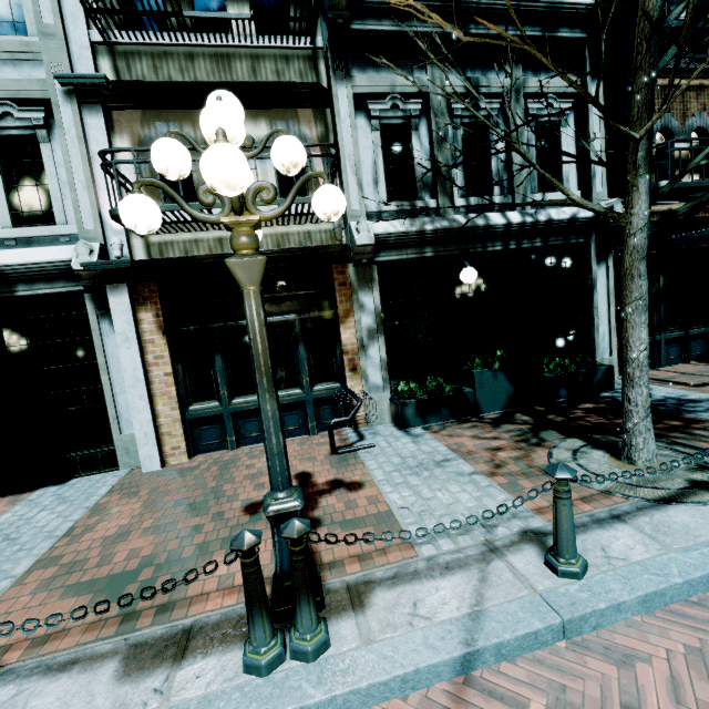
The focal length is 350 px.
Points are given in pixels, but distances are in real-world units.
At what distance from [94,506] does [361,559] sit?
4.01 m

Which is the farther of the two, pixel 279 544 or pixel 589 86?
pixel 589 86

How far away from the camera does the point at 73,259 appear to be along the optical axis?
5348mm

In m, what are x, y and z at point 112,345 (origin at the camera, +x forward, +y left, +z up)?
(5.91, 4.04, 0.16)

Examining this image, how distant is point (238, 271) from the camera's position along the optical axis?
239 cm

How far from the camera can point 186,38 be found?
583 centimetres

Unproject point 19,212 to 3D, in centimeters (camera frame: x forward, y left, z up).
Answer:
(560, 530, 225)

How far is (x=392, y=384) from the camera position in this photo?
6961mm

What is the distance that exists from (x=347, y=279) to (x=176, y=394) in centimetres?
358

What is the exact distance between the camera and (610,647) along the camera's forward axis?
2262 millimetres

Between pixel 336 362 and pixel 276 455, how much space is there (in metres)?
4.23

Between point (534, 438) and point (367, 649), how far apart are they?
4115 mm

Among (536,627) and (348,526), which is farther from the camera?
(348,526)

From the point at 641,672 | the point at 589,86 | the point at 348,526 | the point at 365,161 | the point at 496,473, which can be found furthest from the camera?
the point at 589,86

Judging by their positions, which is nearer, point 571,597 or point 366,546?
point 571,597

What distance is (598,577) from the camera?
8.59ft

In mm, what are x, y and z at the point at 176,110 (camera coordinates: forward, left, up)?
(5965, 2992, 4110)

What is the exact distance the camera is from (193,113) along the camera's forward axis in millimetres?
6020

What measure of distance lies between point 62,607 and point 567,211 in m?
9.29

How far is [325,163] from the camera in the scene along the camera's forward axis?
6.51 m

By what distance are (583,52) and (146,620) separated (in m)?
10.8

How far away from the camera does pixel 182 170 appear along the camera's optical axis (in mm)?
2316

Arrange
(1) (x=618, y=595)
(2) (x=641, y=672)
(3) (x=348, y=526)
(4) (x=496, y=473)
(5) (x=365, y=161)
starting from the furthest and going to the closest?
(5) (x=365, y=161) > (4) (x=496, y=473) > (3) (x=348, y=526) > (1) (x=618, y=595) > (2) (x=641, y=672)
